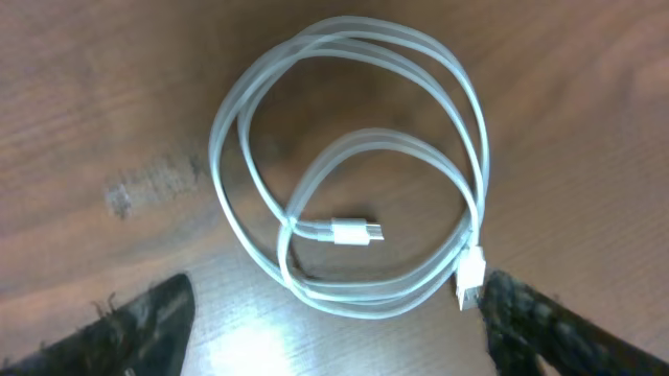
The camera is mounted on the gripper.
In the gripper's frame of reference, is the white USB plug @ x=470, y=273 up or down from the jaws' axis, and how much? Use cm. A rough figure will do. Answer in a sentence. The TCP, moving up or down in gripper coordinates to center on the white USB plug @ x=470, y=273, needs to go 4 centimeters down.
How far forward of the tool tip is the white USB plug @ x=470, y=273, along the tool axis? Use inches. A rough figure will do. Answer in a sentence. The approach-axis offset between the TCP and the white USB plug @ x=470, y=273 is 3 inches.
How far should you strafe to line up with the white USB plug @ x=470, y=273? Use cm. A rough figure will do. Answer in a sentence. The left-right offset of the white USB plug @ x=470, y=273 with respect to the end effector is 7 centimeters right.
